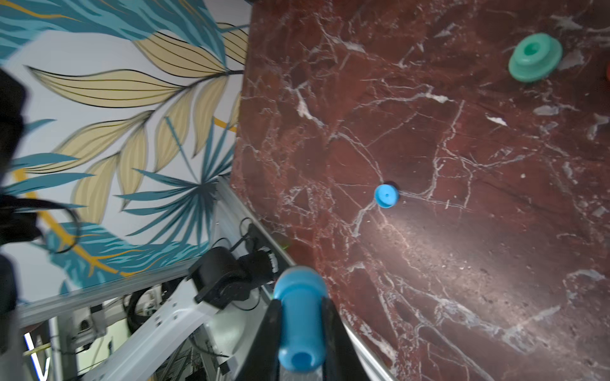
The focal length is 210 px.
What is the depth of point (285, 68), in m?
0.381
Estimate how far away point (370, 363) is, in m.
0.300
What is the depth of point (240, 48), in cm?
53.0
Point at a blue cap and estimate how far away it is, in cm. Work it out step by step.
Position in the image: (386, 193)
Opposite edges: (374, 196), (398, 196)
Size in pixels = 398 - 374 = 24 px
Real size: about 2.7 cm
Distance from the camera = focal length * real size / size in pixels = 210 * 2.7 / 24 = 23.6 cm
